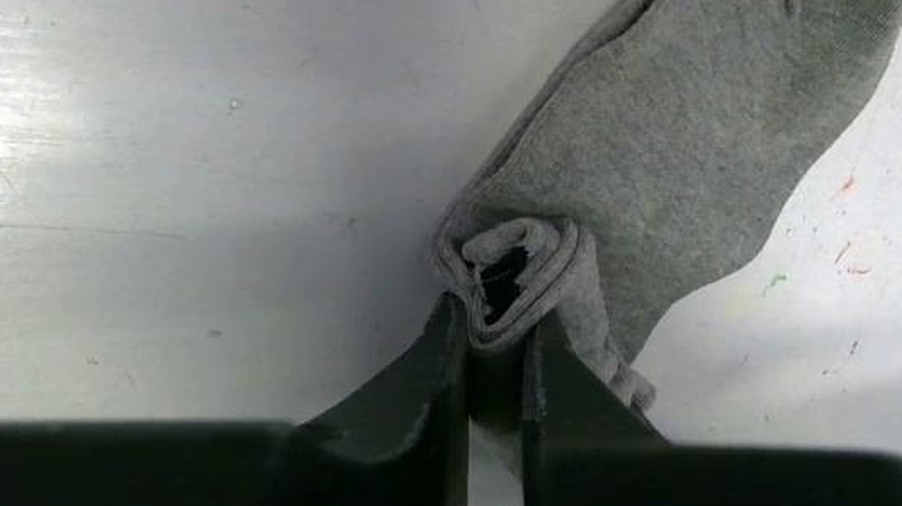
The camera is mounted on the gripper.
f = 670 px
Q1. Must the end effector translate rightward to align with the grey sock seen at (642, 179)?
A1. Yes

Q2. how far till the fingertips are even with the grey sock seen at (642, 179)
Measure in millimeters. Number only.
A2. 35

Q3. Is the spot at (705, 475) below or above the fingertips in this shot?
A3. Below

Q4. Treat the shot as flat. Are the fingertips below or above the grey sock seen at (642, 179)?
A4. Below

